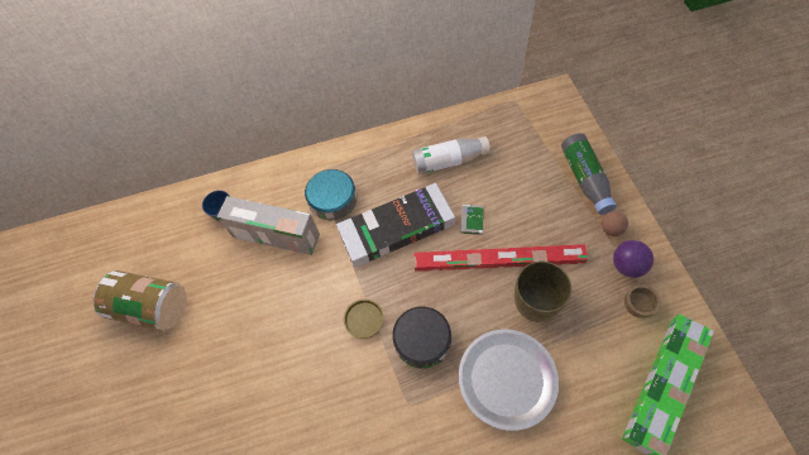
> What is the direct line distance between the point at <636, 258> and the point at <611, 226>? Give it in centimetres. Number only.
7
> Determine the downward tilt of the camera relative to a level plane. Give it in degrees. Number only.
62
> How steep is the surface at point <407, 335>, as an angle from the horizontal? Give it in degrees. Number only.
0
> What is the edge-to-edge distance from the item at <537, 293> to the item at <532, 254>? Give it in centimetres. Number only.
2
